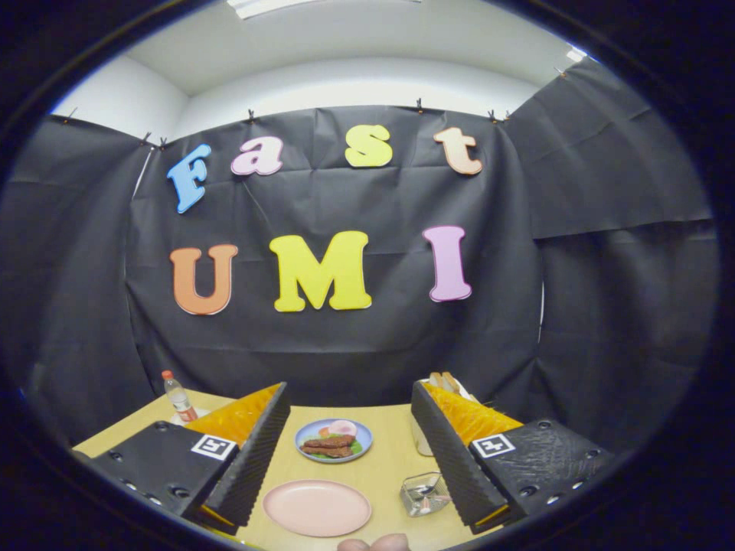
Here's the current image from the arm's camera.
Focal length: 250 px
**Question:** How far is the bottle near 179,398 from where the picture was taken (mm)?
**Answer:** 429 mm

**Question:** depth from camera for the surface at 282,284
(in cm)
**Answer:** 81.5 cm

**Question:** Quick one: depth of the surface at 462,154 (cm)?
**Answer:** 87.2 cm

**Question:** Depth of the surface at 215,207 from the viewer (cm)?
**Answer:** 81.7 cm

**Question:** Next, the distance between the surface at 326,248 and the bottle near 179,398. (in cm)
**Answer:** 72.8 cm

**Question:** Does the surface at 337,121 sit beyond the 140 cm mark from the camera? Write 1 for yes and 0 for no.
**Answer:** 0

